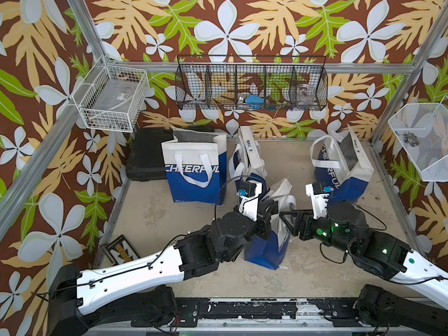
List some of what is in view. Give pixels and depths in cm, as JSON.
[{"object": "white wire basket", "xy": [112, 103], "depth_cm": 85.8}, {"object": "black base rail", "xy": [189, 312], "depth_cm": 75.6}]
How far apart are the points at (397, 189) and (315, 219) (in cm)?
70.5
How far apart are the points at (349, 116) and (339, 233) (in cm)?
79.9
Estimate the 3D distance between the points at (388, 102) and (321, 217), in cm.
78.0
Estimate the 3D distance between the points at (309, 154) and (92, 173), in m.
0.80
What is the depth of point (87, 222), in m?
0.86
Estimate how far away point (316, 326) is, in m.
0.75
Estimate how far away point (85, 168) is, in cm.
84.7
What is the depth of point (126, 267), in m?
0.46
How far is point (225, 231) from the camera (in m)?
0.47
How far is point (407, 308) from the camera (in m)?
0.60
